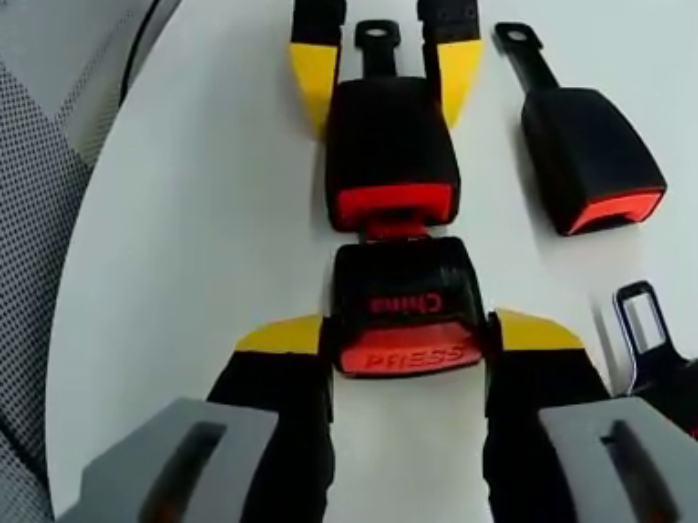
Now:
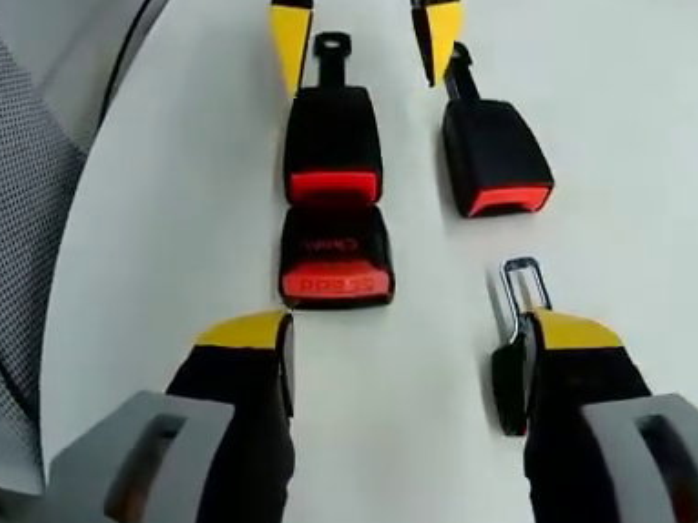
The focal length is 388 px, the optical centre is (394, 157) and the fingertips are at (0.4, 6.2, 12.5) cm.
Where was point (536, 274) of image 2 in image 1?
[652, 301]
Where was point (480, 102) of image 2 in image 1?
[565, 91]
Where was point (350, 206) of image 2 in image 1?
[420, 235]
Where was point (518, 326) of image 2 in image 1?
[637, 366]
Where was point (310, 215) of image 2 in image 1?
[369, 253]
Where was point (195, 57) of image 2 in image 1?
[213, 60]
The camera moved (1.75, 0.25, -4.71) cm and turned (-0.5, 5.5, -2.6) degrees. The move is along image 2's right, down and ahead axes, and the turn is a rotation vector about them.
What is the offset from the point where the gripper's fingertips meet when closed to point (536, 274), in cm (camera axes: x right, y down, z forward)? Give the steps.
In image 1: (652, 301)
Lens distortion: too large to triangulate
Depth by eye ≈ 18.6 cm
Right of the camera ≈ 7.4 cm
Down from the camera ≈ 6.1 cm
From the fingertips = (right, down, depth) − fingertips = (7.4, 6.1, 18.6) − (0.4, 6.2, 12.5) = (7.0, -0.1, 6.1) cm
Would closing now pinch that exact spot? no
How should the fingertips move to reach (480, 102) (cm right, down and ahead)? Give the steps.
In image 1: (565, 91)
Lens distortion: too large to triangulate
Depth by eye ≈ 23.4 cm
Right of the camera = (x − centre x) × depth ÷ focal length = (480 − 394) × 23.4 ÷ 388 = 5.2 cm
Down from the camera = (y − centre y) × depth ÷ focal length = (102 − 157) × 23.4 ÷ 388 = -3.3 cm
From the fingertips = (right, down, depth) − fingertips = (5.2, -3.3, 23.4) − (0.4, 6.2, 12.5) = (4.8, -9.5, 10.9) cm
Would closing now pinch that exact spot? no
